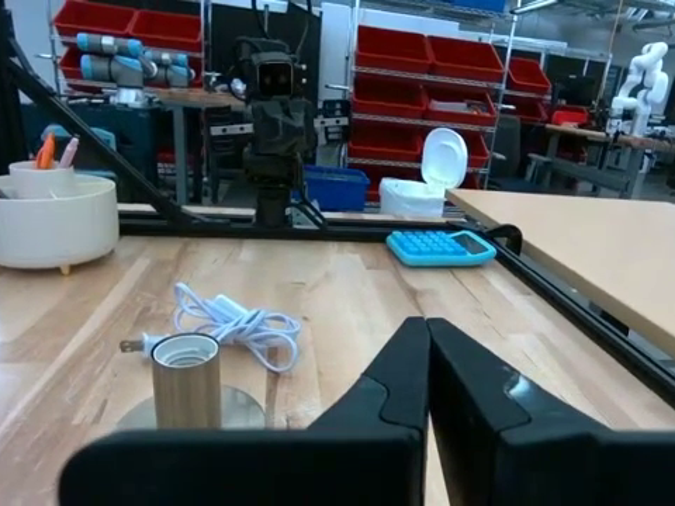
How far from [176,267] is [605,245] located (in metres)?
0.74

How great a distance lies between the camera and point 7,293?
532 mm

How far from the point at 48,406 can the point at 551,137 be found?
453.2 centimetres

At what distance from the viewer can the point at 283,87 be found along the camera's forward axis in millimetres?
586

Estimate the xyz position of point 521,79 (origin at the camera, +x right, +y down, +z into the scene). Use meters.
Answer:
(1.717, -1.625, 4.097)

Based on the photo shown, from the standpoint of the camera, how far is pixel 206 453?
35mm

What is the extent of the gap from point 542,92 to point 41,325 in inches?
179.08

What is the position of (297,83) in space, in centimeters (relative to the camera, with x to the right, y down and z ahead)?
(-5.0, -21.8, 59.5)

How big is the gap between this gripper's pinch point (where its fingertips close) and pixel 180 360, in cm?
22.6

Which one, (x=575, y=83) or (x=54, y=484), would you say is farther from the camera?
(x=575, y=83)

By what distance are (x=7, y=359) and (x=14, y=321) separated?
0.07m

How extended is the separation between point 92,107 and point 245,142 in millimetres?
2313

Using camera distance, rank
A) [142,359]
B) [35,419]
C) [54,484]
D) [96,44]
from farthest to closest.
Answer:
[96,44] > [142,359] > [35,419] > [54,484]

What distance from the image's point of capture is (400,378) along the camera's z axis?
72mm

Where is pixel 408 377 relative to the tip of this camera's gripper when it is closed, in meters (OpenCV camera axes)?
(-0.011, 0.001, -0.035)

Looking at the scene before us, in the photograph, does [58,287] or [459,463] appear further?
[58,287]

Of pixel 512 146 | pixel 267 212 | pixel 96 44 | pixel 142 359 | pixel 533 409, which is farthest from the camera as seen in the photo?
pixel 512 146

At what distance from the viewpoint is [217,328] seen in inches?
16.91

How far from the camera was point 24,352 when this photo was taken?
0.42m

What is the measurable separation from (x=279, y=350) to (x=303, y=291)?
0.14 metres

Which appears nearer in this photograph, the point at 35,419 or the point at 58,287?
the point at 35,419

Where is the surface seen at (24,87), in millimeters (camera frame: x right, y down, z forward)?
(-415, -221, 654)

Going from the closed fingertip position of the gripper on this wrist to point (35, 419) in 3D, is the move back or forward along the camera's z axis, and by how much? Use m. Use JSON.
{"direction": "forward", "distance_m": 0.238}

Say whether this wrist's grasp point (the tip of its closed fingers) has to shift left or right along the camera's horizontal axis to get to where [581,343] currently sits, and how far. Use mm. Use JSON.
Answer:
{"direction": "right", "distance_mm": 251}

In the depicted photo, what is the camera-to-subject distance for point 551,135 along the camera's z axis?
13.436ft

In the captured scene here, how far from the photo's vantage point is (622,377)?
423 millimetres

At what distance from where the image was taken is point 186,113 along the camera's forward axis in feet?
9.35
